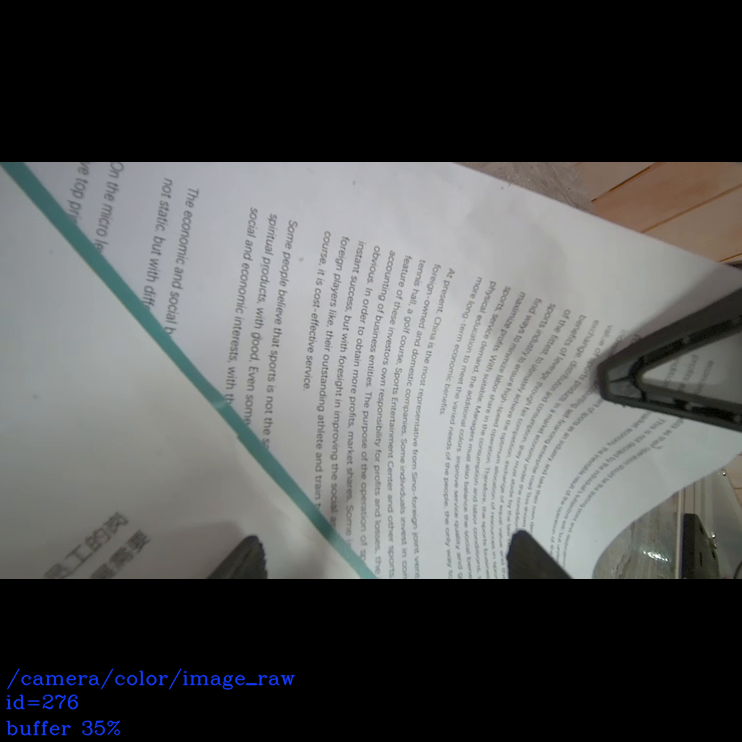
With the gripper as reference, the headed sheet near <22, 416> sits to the left.
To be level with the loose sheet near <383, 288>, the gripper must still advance 6.9 centimetres.
